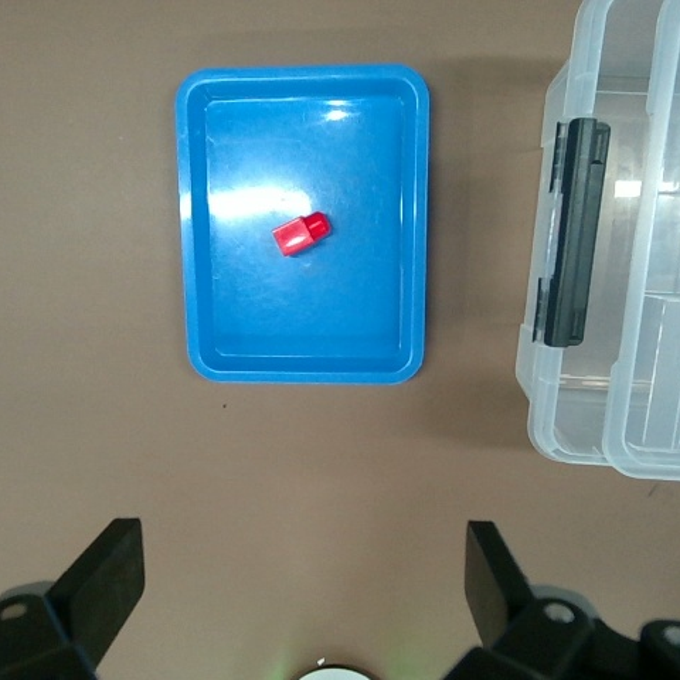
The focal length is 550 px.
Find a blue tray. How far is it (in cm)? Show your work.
Pixel: (279, 145)
Opposite edges: (303, 68), (303, 381)
Apparent size = 381 − 68 = 313 px
Actual size ≈ 33.0 cm
Distance = focal length × actual size / apparent size = 550 × 33.0 / 313 = 58.0 cm
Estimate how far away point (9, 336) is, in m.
0.659
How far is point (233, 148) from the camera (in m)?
0.603
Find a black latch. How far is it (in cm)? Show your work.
Pixel: (581, 140)
Opposite edges: (555, 346), (585, 117)
Apparent size = √((585 − 555)² + (346 − 117)²) = 231 px
Actual size ≈ 17.8 cm
Distance = focal length × actual size / apparent size = 550 × 17.8 / 231 = 42.4 cm
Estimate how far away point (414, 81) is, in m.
0.549
